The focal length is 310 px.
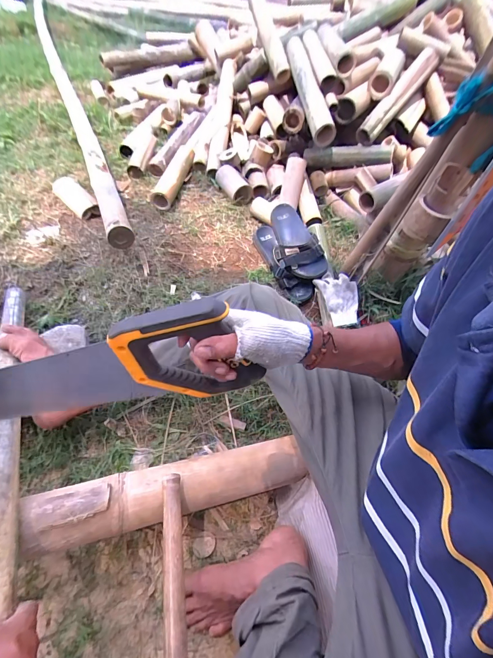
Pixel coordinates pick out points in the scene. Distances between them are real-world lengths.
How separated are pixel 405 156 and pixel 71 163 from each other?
1.222 m

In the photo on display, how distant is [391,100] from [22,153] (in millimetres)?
1374

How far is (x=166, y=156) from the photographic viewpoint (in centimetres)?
116.9

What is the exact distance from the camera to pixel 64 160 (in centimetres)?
118.8

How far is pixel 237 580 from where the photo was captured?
493 millimetres

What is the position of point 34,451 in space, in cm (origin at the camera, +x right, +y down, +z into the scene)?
(-45.0, 25.9, 65.8)

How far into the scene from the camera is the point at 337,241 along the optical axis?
1.001m

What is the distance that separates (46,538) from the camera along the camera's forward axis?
17.61 inches

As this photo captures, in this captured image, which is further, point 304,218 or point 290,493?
point 304,218

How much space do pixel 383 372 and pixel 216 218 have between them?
0.805m

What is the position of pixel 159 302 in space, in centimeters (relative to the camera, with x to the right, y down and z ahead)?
(-23.6, -7.3, 83.9)

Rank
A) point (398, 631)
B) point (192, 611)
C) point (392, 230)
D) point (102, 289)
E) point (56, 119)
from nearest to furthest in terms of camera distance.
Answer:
1. point (398, 631)
2. point (192, 611)
3. point (392, 230)
4. point (102, 289)
5. point (56, 119)

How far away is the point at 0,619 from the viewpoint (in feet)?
1.148

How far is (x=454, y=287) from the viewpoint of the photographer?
283 millimetres

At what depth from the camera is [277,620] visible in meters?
0.426

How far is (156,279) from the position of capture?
0.882 m

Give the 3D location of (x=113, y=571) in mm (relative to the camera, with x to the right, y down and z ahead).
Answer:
(-235, 430, 549)

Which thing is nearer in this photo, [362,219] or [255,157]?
[362,219]

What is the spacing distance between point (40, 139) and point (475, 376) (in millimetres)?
1724

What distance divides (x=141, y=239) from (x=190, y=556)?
818mm

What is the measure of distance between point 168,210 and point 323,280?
0.580m

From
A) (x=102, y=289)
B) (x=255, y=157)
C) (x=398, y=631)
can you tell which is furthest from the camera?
(x=255, y=157)
